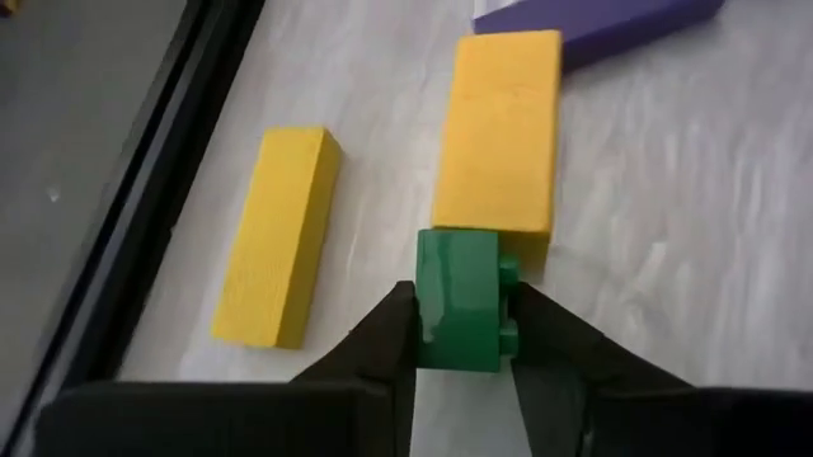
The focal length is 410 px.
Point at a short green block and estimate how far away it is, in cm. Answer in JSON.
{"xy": [460, 296], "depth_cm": 9.2}
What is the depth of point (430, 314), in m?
0.092
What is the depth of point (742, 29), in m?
0.130
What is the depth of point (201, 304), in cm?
15.0
